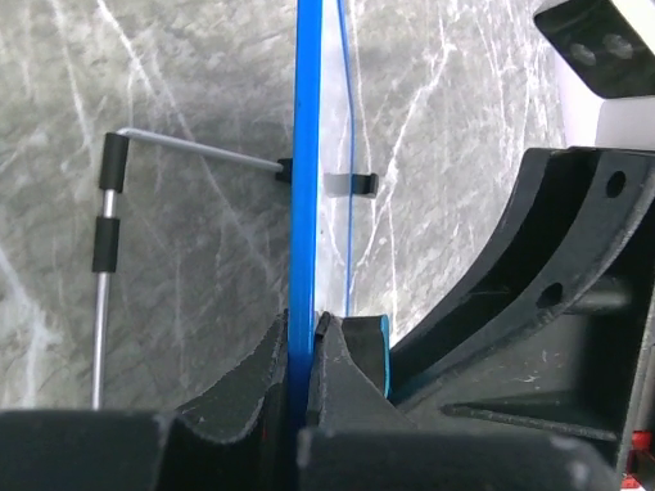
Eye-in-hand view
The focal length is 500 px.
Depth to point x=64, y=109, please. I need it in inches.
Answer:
8.8
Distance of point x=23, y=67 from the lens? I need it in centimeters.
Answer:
21.2
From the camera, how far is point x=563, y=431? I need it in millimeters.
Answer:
140
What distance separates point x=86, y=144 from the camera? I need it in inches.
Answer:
9.0
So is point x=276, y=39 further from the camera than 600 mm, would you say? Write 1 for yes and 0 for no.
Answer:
0
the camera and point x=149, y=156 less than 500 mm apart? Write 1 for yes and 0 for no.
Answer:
1
